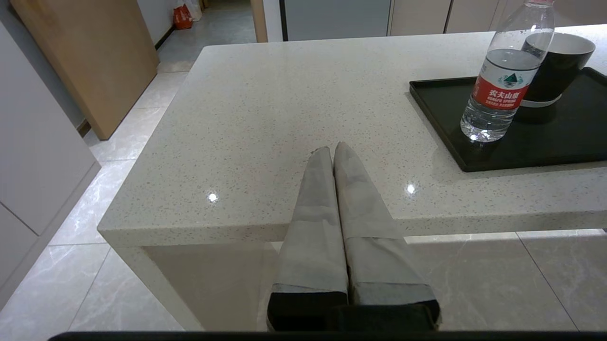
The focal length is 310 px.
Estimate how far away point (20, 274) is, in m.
1.03
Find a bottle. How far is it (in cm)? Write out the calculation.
Position in the image: (502, 80)
Endpoints: (485, 57), (531, 81)
Size in the image = √((531 − 485)² + (81 − 57)²) = 52 px
Actual size ≈ 6.4 cm
Distance from the camera = focal length × actual size / size in the image = 310 × 6.4 / 52 = 38.2 cm
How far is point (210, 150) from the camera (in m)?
0.45
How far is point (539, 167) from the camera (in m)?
0.42
